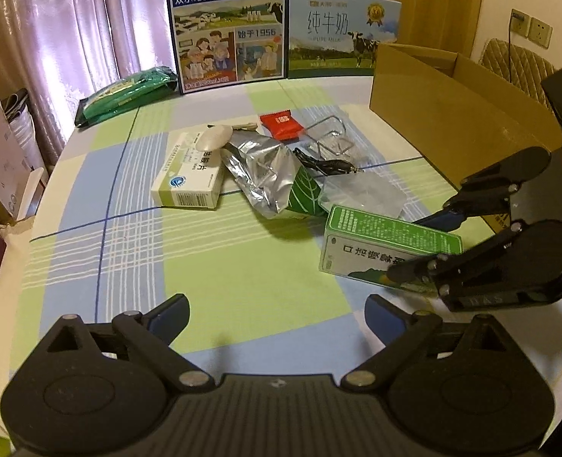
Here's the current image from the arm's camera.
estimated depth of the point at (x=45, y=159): 45 inches
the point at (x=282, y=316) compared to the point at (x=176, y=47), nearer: The point at (x=282, y=316)
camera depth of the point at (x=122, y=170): 14 inches
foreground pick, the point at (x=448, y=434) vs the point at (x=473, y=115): The point at (x=448, y=434)
